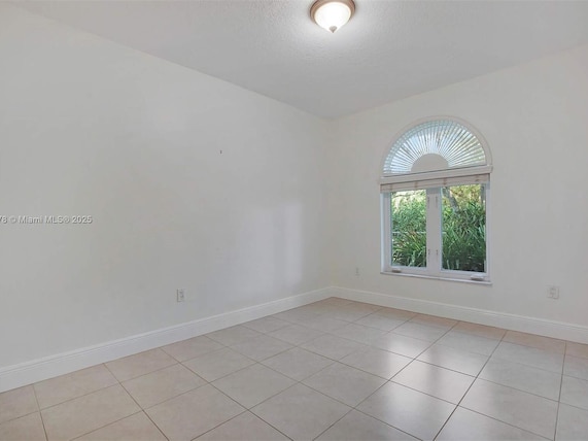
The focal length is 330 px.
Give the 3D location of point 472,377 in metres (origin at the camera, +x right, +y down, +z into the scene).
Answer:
(1.27, 1.12, 2.36)

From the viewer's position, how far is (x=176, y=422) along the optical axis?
1889 millimetres

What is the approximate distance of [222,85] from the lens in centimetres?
354

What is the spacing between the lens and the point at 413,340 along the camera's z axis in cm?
307

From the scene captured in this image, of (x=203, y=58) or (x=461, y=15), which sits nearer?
(x=461, y=15)

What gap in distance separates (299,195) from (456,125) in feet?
6.69

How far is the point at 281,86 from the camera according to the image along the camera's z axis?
3.69 metres

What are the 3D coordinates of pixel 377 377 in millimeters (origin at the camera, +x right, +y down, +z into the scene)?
(600, 1129, 2372)

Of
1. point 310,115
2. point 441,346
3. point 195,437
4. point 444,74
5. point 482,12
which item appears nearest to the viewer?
point 195,437

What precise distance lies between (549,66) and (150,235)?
13.2 ft

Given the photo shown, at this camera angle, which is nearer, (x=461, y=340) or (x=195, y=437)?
(x=195, y=437)

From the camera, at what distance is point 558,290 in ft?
10.2

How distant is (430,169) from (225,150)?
2399 mm

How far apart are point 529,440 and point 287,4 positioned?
3042mm

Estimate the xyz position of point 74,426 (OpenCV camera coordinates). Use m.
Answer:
(-1.25, 1.17, 1.86)

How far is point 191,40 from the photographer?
2.77 m

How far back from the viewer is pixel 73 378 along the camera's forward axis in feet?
7.83

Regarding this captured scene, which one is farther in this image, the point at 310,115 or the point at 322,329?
the point at 310,115

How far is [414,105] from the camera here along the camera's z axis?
401 centimetres

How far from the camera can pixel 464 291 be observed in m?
3.65

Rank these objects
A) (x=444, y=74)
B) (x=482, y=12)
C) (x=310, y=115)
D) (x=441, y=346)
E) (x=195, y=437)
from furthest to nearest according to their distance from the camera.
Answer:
(x=310, y=115)
(x=444, y=74)
(x=441, y=346)
(x=482, y=12)
(x=195, y=437)

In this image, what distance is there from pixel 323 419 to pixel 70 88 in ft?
9.76

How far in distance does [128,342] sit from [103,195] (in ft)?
4.15
